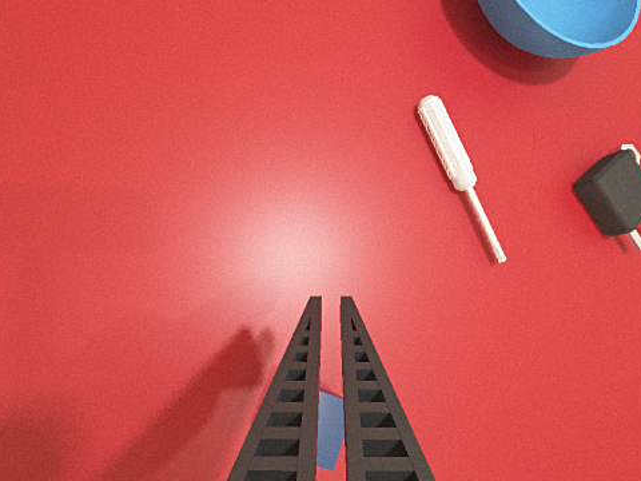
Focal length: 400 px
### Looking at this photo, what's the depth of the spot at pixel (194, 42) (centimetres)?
~22.8cm

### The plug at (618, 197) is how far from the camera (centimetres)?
~27.4cm

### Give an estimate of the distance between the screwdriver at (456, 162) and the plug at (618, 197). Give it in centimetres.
~12.5cm

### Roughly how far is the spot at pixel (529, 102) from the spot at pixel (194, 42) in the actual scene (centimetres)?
~23.5cm

